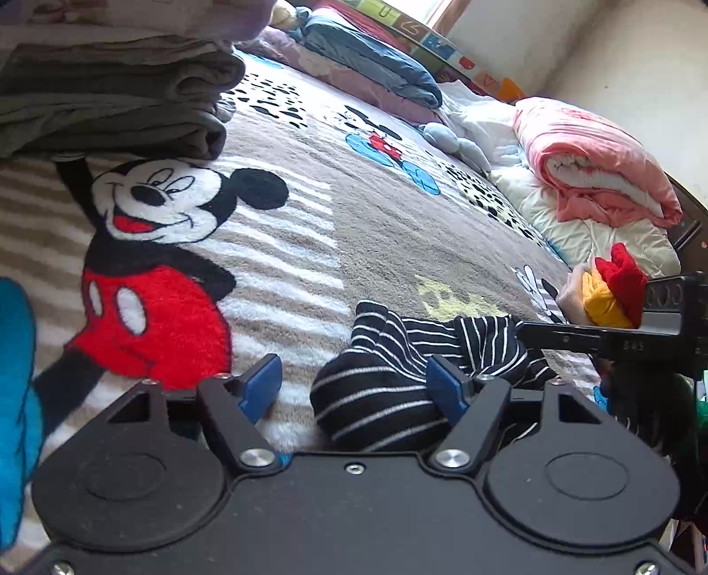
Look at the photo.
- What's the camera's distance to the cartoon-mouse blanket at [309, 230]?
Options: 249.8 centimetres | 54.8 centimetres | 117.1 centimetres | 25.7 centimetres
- 25.7 centimetres
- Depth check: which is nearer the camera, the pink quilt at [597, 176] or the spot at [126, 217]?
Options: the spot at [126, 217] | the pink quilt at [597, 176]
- the spot at [126, 217]
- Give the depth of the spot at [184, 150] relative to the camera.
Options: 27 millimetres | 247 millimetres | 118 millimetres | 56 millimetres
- 247 millimetres
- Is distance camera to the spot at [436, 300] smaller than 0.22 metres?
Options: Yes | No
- No
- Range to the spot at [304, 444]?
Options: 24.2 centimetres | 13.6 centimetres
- 13.6 centimetres
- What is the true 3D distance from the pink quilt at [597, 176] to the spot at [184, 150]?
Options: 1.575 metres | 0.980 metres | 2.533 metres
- 0.980 metres
